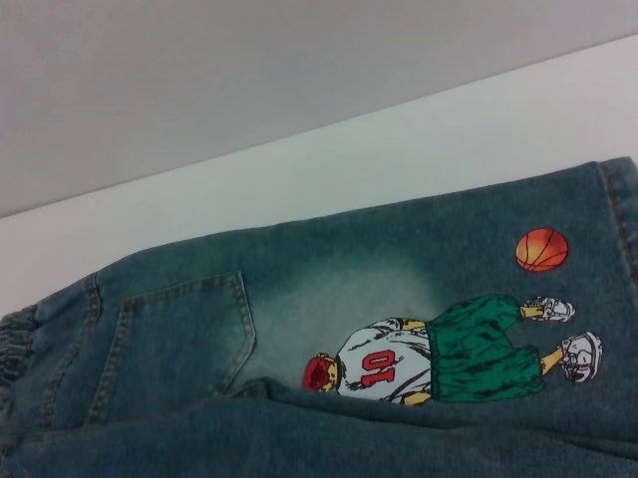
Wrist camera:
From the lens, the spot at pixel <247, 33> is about 0.437 m away.
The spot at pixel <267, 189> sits 0.493 m from the camera.
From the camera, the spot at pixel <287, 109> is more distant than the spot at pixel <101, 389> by 0.066 m.
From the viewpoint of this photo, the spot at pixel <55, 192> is 0.647 m away.
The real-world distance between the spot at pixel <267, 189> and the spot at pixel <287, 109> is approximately 0.068 m.
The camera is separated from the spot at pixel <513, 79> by 0.426 m.
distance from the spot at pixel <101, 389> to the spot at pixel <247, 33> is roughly 0.275 m
